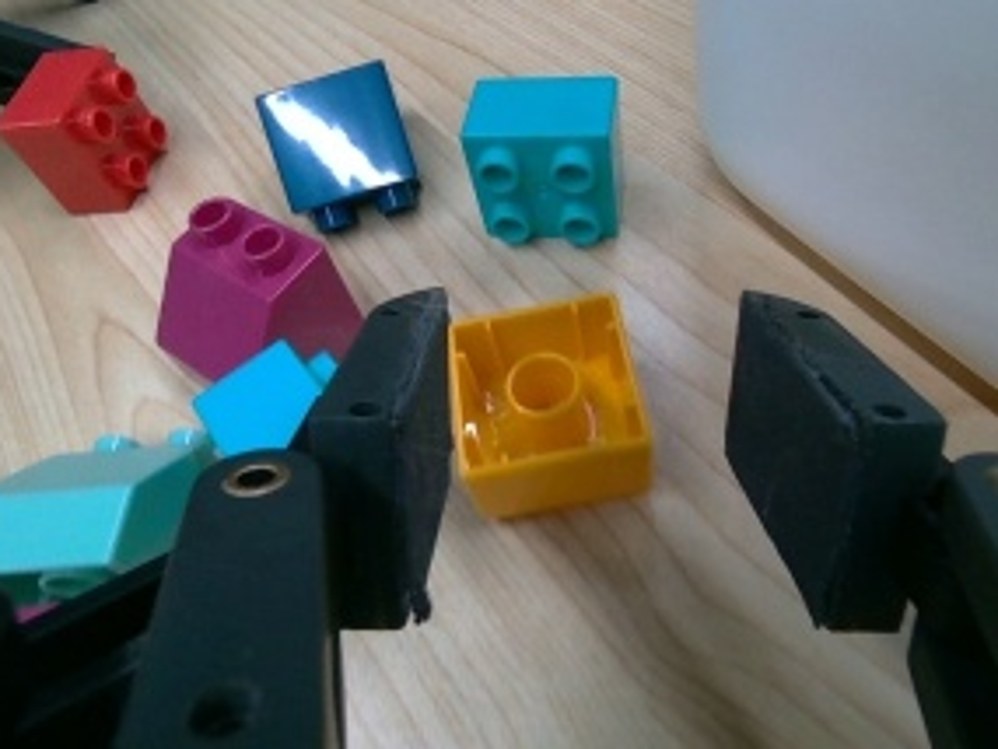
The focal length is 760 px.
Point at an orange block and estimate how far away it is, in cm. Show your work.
Location: (544, 390)
Endpoints: (528, 311), (564, 507)
Span in the image = √((564 − 528)² + (507 − 311)²) = 199 px
True span ≈ 3.6 cm
Distance from the camera = focal length × true span ÷ span in the image = 760 × 3.6 ÷ 199 = 13.7 cm
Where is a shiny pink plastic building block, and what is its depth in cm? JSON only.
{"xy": [257, 292], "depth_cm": 14.5}
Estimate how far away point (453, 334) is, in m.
0.136
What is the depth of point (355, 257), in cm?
18.6
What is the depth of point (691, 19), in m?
0.222
